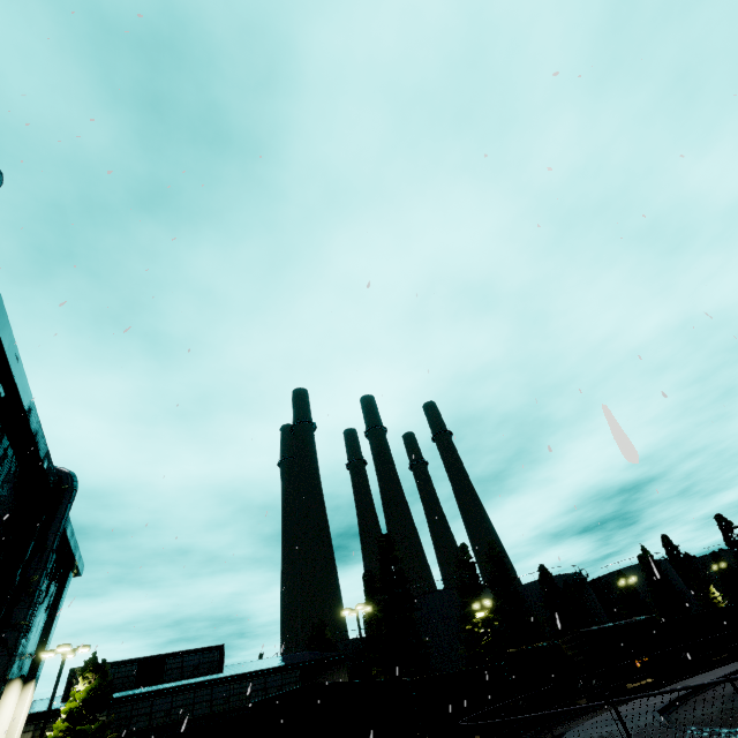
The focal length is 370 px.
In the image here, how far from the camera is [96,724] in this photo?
69.7ft

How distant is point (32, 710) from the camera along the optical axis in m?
24.6

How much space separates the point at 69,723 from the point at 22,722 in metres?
2.61

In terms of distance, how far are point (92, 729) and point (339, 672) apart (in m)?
17.1

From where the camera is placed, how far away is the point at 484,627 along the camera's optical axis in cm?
3916

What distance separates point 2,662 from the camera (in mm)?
15000

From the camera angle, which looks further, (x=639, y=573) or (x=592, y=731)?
(x=639, y=573)

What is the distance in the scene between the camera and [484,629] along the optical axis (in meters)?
38.8

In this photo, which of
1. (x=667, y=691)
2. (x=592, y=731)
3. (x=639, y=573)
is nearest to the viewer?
(x=667, y=691)

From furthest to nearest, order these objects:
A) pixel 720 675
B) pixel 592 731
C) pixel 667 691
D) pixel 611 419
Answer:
1. pixel 720 675
2. pixel 592 731
3. pixel 667 691
4. pixel 611 419

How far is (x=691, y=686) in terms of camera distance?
13.8 feet

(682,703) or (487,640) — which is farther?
(487,640)

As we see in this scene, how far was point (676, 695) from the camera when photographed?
24.5 metres

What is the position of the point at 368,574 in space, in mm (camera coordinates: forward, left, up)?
(47938, 75, -26740)

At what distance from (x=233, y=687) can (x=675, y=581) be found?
73.5 m

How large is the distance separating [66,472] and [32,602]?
6.54m

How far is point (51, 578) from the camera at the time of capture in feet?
79.9

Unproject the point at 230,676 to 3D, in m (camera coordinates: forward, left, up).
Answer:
(28.17, 10.61, -23.46)

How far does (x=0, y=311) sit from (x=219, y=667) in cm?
3214

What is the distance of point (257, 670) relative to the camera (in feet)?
95.0

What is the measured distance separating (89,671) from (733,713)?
34643mm

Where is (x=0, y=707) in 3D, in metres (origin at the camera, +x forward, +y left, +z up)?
(19.50, 19.47, -17.89)

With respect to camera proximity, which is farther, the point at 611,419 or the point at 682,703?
the point at 682,703
